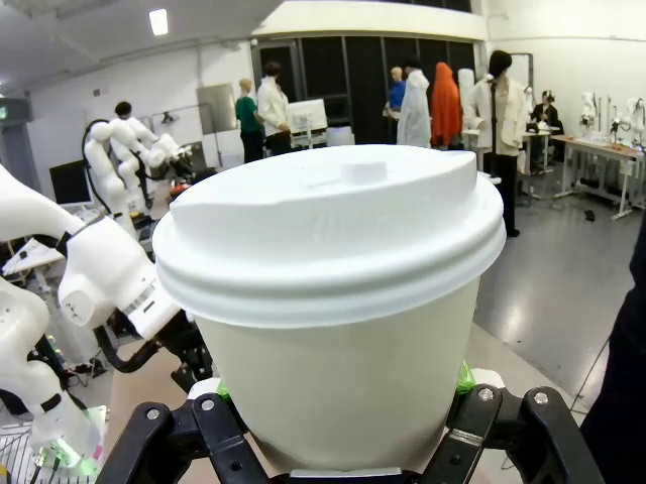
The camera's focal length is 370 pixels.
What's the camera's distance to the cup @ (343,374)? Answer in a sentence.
The z-distance from the camera to the cup @ (343,374) is 7.4 centimeters.
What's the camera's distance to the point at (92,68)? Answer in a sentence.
The z-distance from the camera to the point at (92,68) is 472.4 centimeters.
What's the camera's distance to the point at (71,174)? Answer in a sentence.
The z-distance from the camera to the point at (71,174) is 242.9 centimeters.
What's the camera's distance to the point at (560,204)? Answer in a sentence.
The z-distance from the camera to the point at (560,204) is 404.0 centimeters.
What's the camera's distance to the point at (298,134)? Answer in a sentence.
The z-distance from the camera to the point at (298,134) is 506.8 centimeters.
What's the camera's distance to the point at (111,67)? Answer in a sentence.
The z-distance from the camera to the point at (111,67) is 485.9 centimeters.
